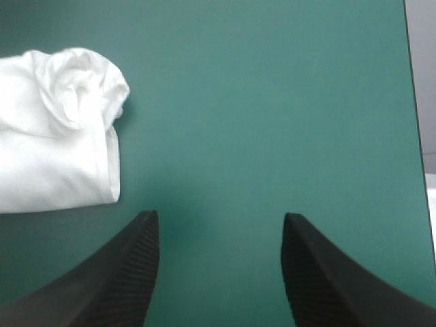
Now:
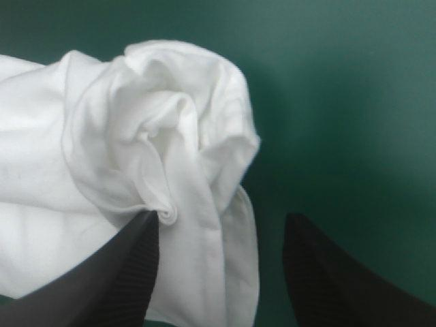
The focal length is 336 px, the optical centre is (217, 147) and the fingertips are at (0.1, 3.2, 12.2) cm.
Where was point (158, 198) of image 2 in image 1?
[74, 117]
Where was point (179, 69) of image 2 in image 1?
[94, 59]
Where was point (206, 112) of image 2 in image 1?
[102, 82]
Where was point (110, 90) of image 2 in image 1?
[66, 59]
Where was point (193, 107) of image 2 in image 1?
[96, 78]
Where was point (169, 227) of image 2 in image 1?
[76, 134]
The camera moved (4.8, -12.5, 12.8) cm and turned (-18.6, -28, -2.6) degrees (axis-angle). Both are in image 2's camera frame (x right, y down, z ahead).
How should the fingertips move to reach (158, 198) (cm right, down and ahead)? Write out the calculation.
Same point in image 1: (74, 117)
Lens distortion: small
Corrected for the turn = (74, 117) rotated by (18.6, 28, 2.6) degrees = (247, 2)
Disparity in y = 2 - 198 = -196 px
Pixels from centre = 2 - 147 = -145 px
Depth = (focal length · move down - pixels from centre · move ahead) / disparity = (336 · (-12.5) - (-145) · 12.8) / (-196) = (-4200 - (-1856)) / (-196) = -2344 / (-196) = 12.0 cm
Right of the camera = (x - centre x) · depth / focal length = (158 - 217) · 12.0 / 336 = -2.1 cm
Down from the camera = (y - centre y) · depth / focal length = (198 - 147) · 12.0 / 336 = 1.8 cm
From the fingertips = (right, down, depth) - fingertips = (-2.1, 1.8, 12.0) - (0.1, 3.2, 12.2) = (-2.2, -1.4, -0.2) cm
Would closing now pinch that exact spot? maybe
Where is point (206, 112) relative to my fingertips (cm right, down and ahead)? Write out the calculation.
Same point in image 1: (102, 82)
Lens distortion: small
Corrected for the turn = (102, 82) rotated by (18.6, 28, 2.6) degrees = (275, -41)
Disparity in y = -41 - 112 = -153 px
Pixels from centre = -41 - 147 = -188 px
Depth = (focal length · move down - pixels from centre · move ahead) / disparity = (336 · (-12.5) - (-188) · 12.8) / (-153) = (-4200 - (-2406.4)) / (-153) = -1793.6 / (-153) = 11.7 cm
Right of the camera = (x - centre x) · depth / focal length = (206 - 217) · 11.7 / 336 = -0.4 cm
Down from the camera = (y - centre y) · depth / focal length = (112 - 147) · 11.7 / 336 = -1.2 cm
From the fingertips = (right, down, depth) - fingertips = (-0.4, -1.2, 11.7) - (0.1, 3.2, 12.2) = (-0.5, -4.4, -0.5) cm
Would closing now pinch that exact spot? no
